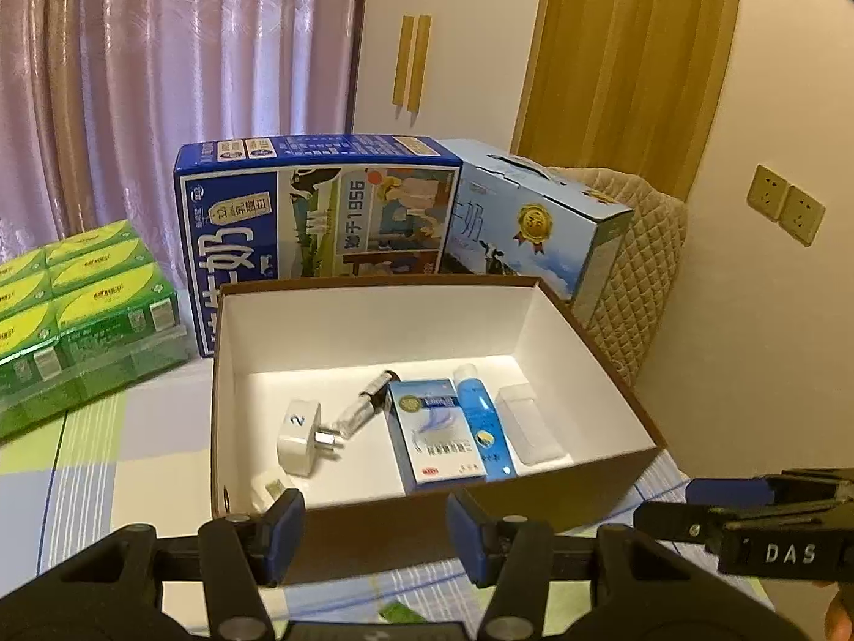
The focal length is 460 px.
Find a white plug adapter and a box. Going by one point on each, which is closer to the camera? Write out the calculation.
White plug adapter: at (301, 436), depth ≈ 37.6 cm
Box: at (365, 204), depth ≈ 42.5 cm
Comparison: 37.6 < 42.5
Answer: white plug adapter
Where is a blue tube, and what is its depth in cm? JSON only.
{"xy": [474, 400], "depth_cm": 46.5}
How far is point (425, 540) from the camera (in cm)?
31.7
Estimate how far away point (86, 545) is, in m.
0.321
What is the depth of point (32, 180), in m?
0.978
